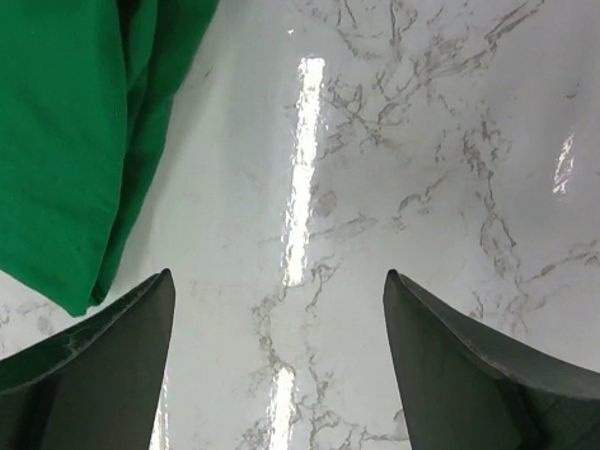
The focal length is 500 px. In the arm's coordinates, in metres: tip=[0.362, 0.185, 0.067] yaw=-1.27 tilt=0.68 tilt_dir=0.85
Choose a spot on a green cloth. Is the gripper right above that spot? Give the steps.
Green cloth: pixel (41, 32)
Where the gripper would land: (332, 231)
Error right in the picture ≈ -0.095 m
Error up in the picture ≈ 0.076 m
Picture right, in the arm's axes = (cos(yaw), sin(yaw)) = (cos(-1.27), sin(-1.27)) = (0.296, -0.955)
Picture up, in the arm's axes = (-sin(yaw), cos(yaw)) = (0.955, 0.296)
Move = error right × picture right + error up × picture up = -0.095 × (0.296, -0.955) + 0.076 × (0.955, 0.296) = (0.044, 0.113) m
Target = tip + move = (0.362, 0.185) + (0.044, 0.113) = (0.406, 0.298) m
Length of the move = √(0.044² + 0.113²) = 0.121 m
Lined up (within 0.02 m)? 0.121 ≥ 0.02, so no
